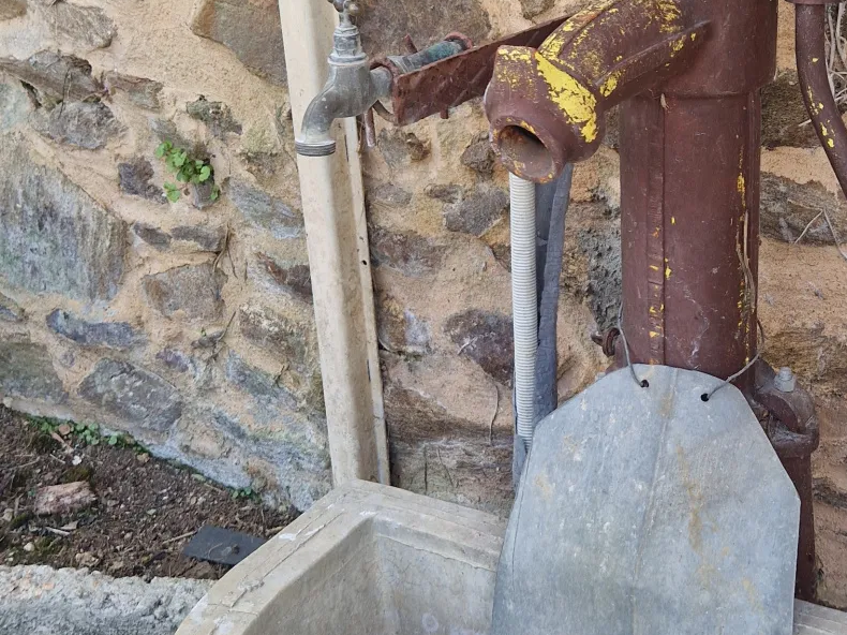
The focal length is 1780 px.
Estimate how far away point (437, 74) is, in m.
1.265
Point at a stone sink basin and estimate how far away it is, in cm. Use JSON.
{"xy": [392, 575], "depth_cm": 159.2}
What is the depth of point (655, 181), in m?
1.342
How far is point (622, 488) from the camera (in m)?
1.408
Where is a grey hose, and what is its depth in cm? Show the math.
Pixel: (547, 299)
Endpoints: (515, 485), (565, 165)
Size in the image = sqrt((565 - 515)**2 + (485 - 165)**2) = 324 px
Real size ~ 28.9 cm
Distance = focal length * real size / size in the image = 1780 * 28.9 / 324 = 158.8 cm
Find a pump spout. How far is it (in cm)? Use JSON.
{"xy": [587, 72], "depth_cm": 117.0}
